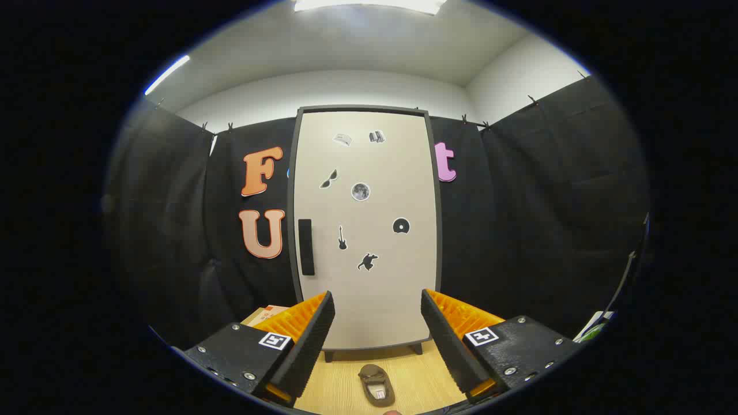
### From where this photo was taken, how far away is pixel (302, 179)? Reply in plain English.
Roughly 344 mm from the viewpoint.

### Give me the depth of pixel (435, 108). Reply in plain English.
Depth: 1267 mm.

### How far away from the viewer does pixel (361, 219) sit? Reply in plain English.
358 mm from the camera.

### what depth is pixel (467, 140) at
Reply in plain English.
Somewhere near 1088 mm.

### Between pixel (467, 140) and pixel (302, 179), how far is it? Reply in plain English.
I'd say 1189 mm.

### How far is pixel (435, 108) located from pixel (413, 312)? Reply in plain English.
About 1602 mm apart.

### Need the closer of pixel (360, 335) and pixel (269, 150) to the camera. Reply in plain English.
Pixel (360, 335) is nearer the lens.

### What's the camera's distance to pixel (413, 312)? Reply in plain English.
367 mm.

